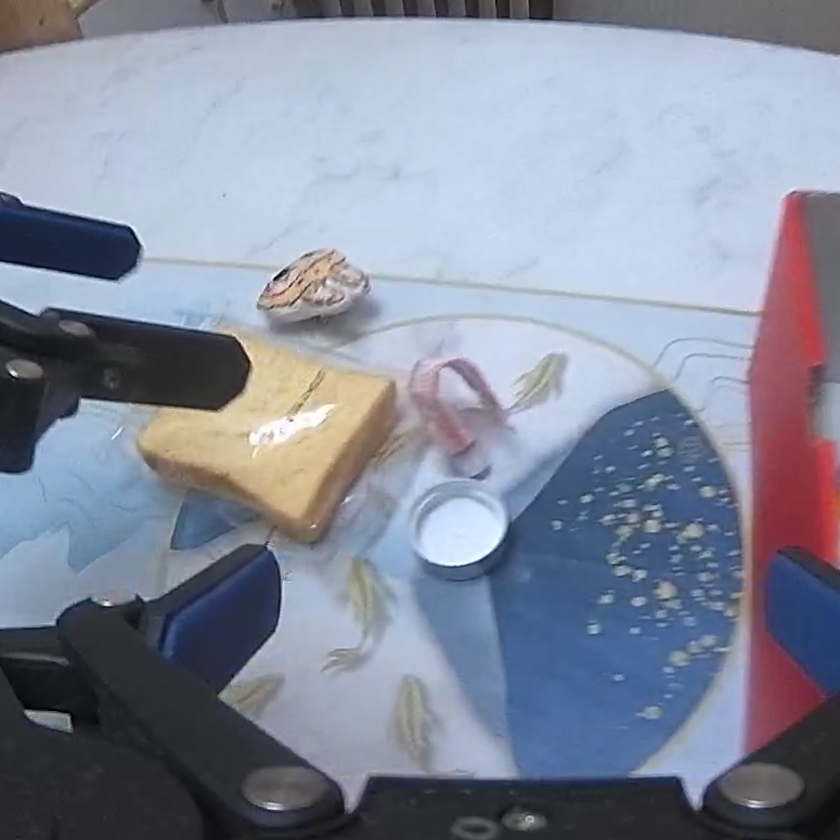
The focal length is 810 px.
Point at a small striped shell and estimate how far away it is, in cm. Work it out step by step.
Pixel: (313, 283)
Endpoints: (269, 321), (353, 264)
Apparent size = √((353 - 269)² + (321 - 264)²) = 102 px
Actual size ≈ 5.2 cm
Depth = focal length × actual size / apparent size = 810 × 5.2 / 102 = 41.3 cm
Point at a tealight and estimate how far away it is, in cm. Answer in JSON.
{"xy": [460, 527], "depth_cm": 32.5}
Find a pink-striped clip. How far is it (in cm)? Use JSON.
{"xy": [447, 418], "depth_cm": 32.6}
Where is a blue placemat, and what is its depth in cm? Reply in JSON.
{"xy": [609, 581], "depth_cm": 31.1}
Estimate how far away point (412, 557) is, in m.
0.322
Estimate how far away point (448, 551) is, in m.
0.316
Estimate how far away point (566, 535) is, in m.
0.325
